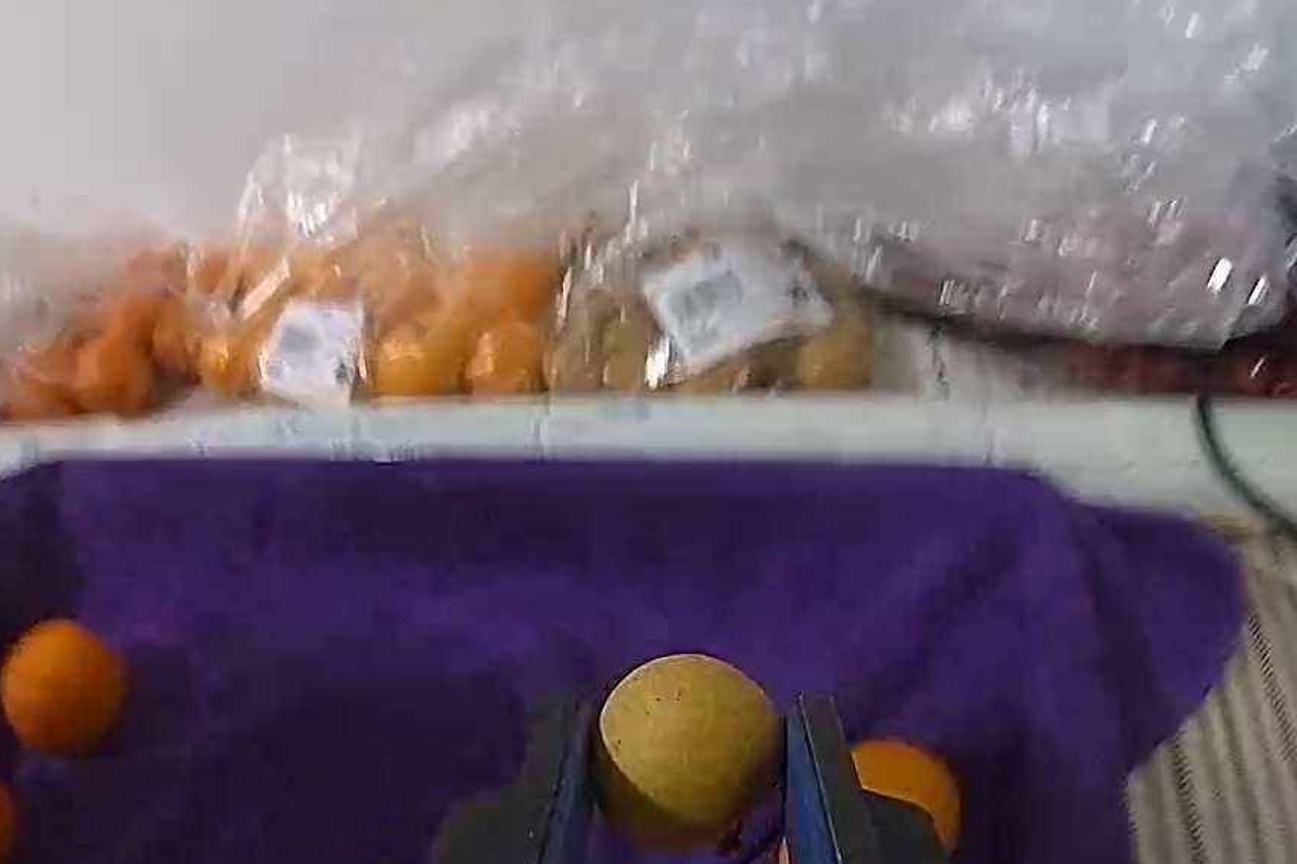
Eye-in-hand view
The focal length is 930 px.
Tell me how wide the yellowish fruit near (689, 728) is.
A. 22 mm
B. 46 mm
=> A
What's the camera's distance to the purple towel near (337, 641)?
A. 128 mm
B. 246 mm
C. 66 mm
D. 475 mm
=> B
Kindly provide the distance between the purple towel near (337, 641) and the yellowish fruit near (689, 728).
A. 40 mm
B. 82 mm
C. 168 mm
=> C
